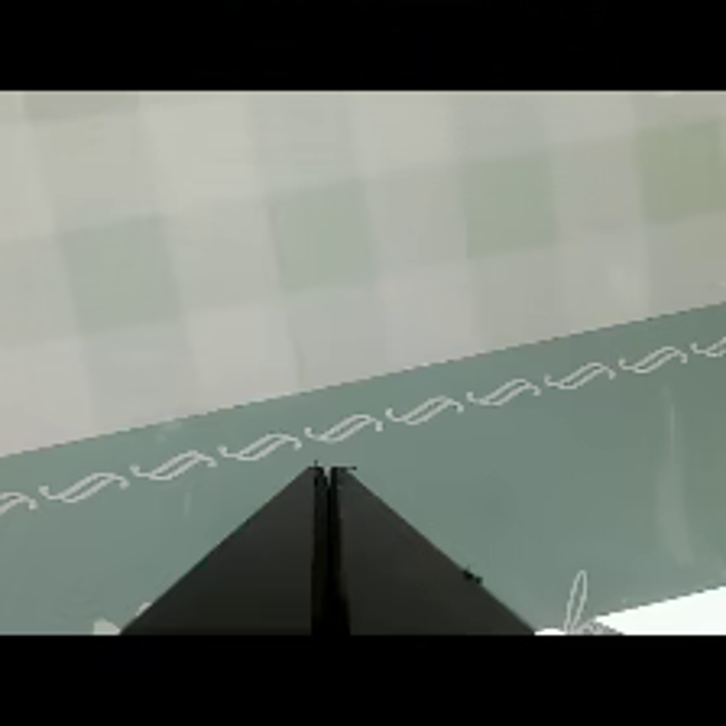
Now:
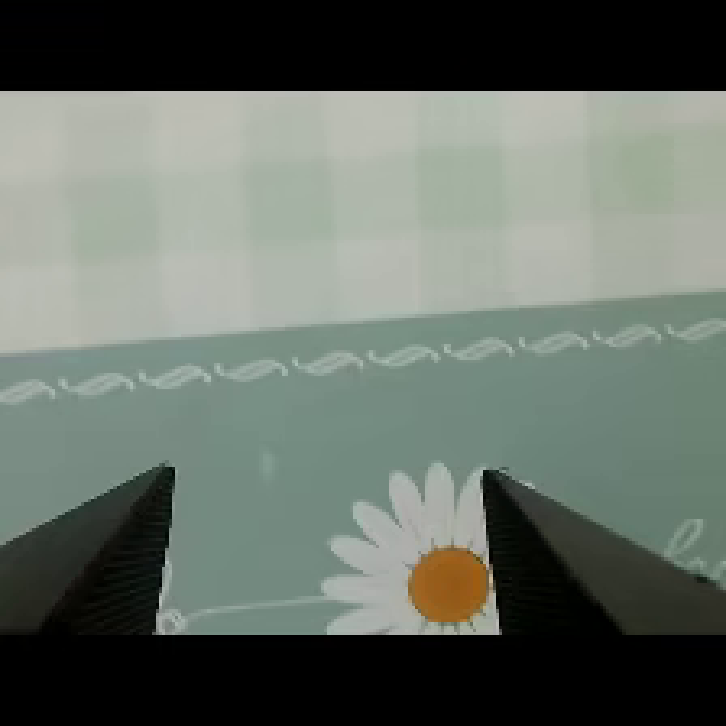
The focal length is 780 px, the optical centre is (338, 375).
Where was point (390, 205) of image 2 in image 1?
[41, 316]
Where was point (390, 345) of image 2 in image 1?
[68, 477]
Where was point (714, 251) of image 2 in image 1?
[435, 323]
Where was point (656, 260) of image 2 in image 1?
[370, 342]
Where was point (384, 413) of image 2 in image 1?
[72, 555]
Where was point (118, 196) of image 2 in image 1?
out of view
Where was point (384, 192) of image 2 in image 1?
[31, 301]
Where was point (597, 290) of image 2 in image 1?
[307, 383]
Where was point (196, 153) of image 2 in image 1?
out of view
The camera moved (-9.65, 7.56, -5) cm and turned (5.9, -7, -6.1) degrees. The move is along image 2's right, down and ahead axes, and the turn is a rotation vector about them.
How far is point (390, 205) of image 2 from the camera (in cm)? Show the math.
Same point in image 1: (41, 316)
Lens distortion: small
Corrected for the turn = (41, 316) rotated by (-5.9, 7, 6.1) degrees = (150, 372)
Shift in x = 150 - 390 = -240 px
Pixels from centre = 150 - 338 = -188 px
Depth = (focal length × move right - pixels from centre × move ahead) / shift = (780 × (-9.65) - (-188) × (-5)) / (-240) = (-7527 - 940) / (-240) = -8467 / (-240) = 35.3 cm
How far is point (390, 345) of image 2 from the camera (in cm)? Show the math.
Same point in image 1: (68, 477)
Lens distortion: small
Corrected for the turn = (68, 477) rotated by (-5.9, 7, 6.1) degrees = (154, 531)
Shift in x = 154 - 390 = -236 px
Pixels from centre = 154 - 338 = -184 px
Depth = (focal length × move right - pixels from centre × move ahead) / shift = (780 × (-9.65) - (-184) × (-5)) / (-236) = (-7527 - 920) / (-236) = -8447 / (-236) = 35.8 cm
